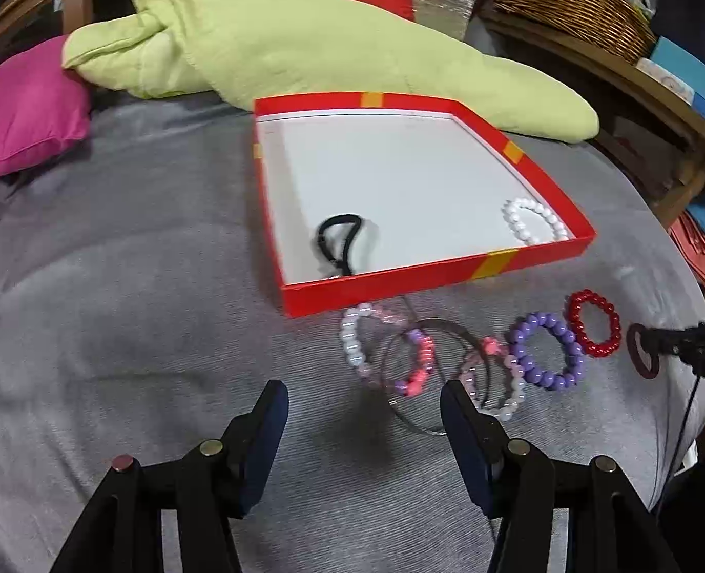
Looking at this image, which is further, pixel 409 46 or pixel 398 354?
pixel 409 46

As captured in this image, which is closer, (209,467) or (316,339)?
(209,467)

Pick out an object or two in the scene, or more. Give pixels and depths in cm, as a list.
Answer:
- grey bedspread [131,287]: 17.3 cm
- red box [413,287]: 18.9 cm

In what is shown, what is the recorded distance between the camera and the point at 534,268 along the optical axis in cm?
22.1

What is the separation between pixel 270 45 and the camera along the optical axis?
10.79 inches

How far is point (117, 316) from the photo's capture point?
159 millimetres

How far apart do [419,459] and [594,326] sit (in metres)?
0.18

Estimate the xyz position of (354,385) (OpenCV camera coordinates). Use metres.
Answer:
(0.001, 0.050, 0.154)

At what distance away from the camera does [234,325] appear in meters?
0.17

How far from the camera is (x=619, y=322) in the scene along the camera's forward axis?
19.3 cm

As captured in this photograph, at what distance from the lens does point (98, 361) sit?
0.457ft

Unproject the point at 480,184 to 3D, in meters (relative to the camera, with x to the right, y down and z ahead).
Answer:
(0.122, -0.100, 0.274)

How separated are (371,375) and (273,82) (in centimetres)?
34.5

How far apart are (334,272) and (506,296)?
0.390 ft

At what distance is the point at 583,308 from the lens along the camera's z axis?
0.20 metres

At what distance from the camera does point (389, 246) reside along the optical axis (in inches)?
8.41

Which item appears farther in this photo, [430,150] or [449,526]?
[430,150]

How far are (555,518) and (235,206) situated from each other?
0.995ft
